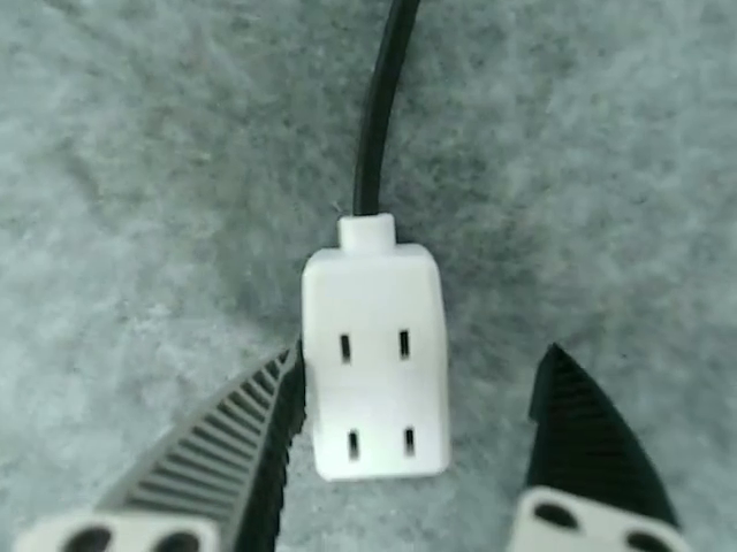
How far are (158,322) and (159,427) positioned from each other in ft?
0.10

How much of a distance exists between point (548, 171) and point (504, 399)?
5.7cm

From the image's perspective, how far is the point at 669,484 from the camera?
13.8 cm

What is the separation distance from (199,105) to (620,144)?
0.294 feet

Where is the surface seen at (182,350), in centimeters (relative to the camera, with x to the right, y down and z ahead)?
(-4.5, 1.8, 12.8)

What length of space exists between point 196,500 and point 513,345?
0.08 meters

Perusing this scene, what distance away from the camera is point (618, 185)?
0.11 meters

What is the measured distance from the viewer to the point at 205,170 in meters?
0.12

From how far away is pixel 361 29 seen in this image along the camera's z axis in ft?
0.34

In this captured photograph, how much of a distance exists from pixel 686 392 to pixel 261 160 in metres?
0.12

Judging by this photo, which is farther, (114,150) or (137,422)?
(137,422)

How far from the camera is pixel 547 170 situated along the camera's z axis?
0.372ft

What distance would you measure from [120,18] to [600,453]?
0.400ft

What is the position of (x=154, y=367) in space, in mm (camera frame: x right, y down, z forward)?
(-53, 23, 130)

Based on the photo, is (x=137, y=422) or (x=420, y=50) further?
(x=137, y=422)

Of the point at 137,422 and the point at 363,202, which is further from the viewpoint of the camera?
the point at 137,422

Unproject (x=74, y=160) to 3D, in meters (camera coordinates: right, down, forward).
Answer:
(-0.064, -0.025, 0.114)

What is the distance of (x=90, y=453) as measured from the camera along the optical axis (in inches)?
5.45

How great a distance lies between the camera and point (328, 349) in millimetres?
105

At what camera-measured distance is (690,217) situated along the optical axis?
116 millimetres

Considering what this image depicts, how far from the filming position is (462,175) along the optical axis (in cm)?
11.4
